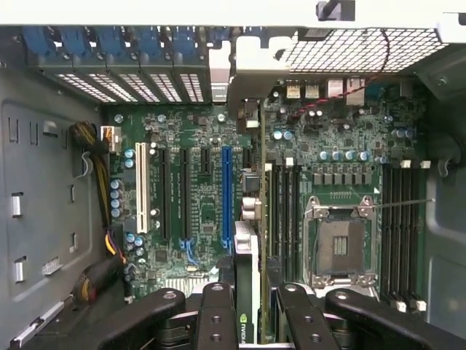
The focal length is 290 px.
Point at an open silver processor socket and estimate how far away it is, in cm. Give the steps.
Position in the image: (341, 243)
Endpoints: (303, 242), (375, 241)
Apparent span = √((375 - 303)² + (242 - 241)²) = 72 px
Actual span ≈ 7.7 cm
Depth = focal length × actual span / apparent span = 290 × 7.7 / 72 = 31.0 cm
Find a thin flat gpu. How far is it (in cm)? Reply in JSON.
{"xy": [246, 292], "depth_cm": 13.1}
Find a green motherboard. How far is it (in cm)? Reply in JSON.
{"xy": [196, 218], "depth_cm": 28.6}
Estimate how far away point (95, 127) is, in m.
0.27
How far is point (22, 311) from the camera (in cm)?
16.6
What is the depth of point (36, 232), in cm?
18.0
